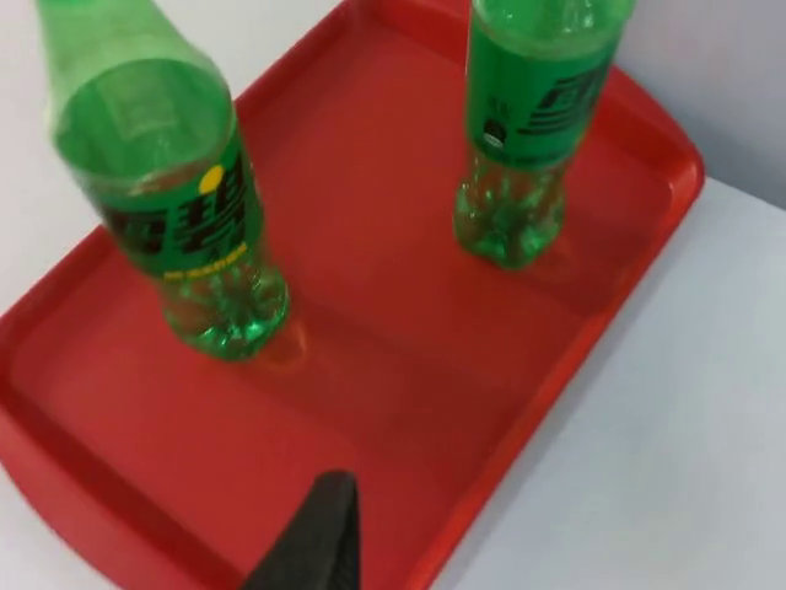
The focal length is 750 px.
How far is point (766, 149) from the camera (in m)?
0.433
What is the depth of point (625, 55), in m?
0.436
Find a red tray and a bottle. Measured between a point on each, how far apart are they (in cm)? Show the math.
Red tray: pixel (421, 359), depth ≈ 38.8 cm
Bottle: pixel (145, 132), depth ≈ 23.5 cm
Gap in the image plane ≈ 12.2 cm
Depth gap = 38.8 − 23.5 = 15.3 cm
Distance = √(gap in the image plane² + depth gap²) = √(12.2² + 15.3²) = 19.6 cm
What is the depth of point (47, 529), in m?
0.357
